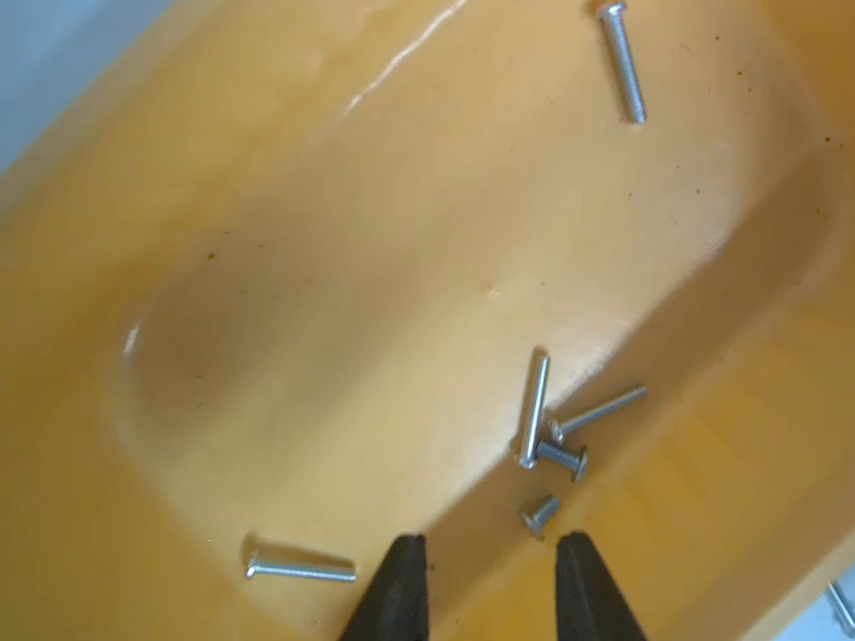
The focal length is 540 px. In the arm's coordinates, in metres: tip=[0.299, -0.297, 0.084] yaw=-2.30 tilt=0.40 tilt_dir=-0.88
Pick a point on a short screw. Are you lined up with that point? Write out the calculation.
Short screw: pixel (259, 566)
Going straight down, the gripper lands at: (481, 406)
Offset right in the image: about -0.068 m
Offset up in the image: about -0.045 m
Image right, in the arm's axes = (cos(yaw), sin(yaw)) = (cos(-2.30), sin(-2.30)) = (-0.666, -0.746)
Image up, in the arm's axes = (-sin(yaw), cos(yaw)) = (0.746, -0.666)
Move = offset right * image right + offset up * image up = -0.068 * (-0.666, -0.746) + (-0.045) * (0.746, -0.666) = (0.012, 0.081) m
Goal = tip + move = (0.299, -0.297) + (0.012, 0.081) = (0.311, -0.216) m
Distance to move = sqrt(0.012^2 + 0.081^2) = 0.082 m
Lined up (within 0.02 m)? 0.082 >= 0.02, so no
